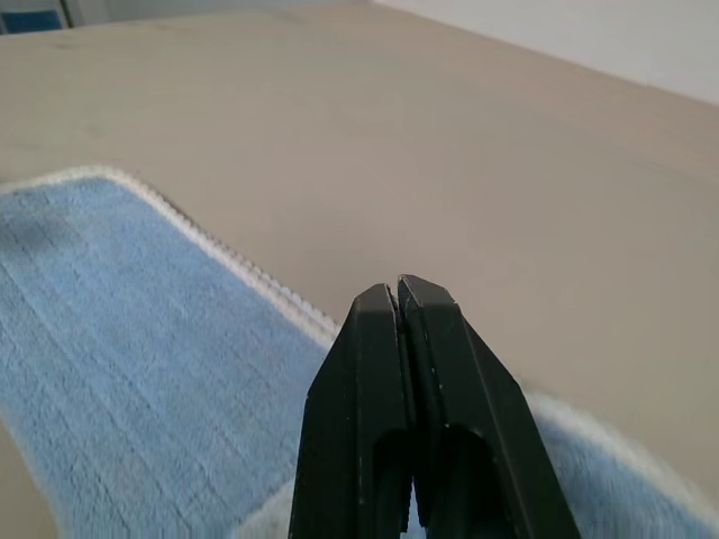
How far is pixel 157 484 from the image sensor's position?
0.13m

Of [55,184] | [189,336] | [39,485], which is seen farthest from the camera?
[55,184]

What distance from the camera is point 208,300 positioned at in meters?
0.20

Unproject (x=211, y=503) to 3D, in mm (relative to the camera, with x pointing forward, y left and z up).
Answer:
(126, 41, -67)

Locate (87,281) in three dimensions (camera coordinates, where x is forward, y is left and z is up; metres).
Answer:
(0.203, 0.123, -0.006)

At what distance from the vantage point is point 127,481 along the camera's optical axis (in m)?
0.13

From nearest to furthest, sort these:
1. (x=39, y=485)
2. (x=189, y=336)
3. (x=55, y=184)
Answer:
1. (x=39, y=485)
2. (x=189, y=336)
3. (x=55, y=184)

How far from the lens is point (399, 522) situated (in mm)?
61

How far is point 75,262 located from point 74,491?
12.2 centimetres

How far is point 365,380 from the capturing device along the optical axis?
64 mm

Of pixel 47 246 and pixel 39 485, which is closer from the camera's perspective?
pixel 39 485

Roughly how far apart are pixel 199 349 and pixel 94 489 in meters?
0.06

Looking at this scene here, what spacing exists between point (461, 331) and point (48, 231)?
24.1cm

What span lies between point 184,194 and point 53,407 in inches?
6.02

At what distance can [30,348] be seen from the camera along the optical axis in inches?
6.67

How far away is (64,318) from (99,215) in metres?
0.08

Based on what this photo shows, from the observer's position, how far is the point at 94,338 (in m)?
0.18

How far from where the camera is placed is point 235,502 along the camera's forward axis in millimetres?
127

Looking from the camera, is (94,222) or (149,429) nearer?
(149,429)

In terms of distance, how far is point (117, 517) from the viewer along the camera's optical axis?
122mm

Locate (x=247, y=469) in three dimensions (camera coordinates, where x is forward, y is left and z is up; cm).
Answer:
(13.5, 3.2, -6.2)

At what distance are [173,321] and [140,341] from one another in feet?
0.05
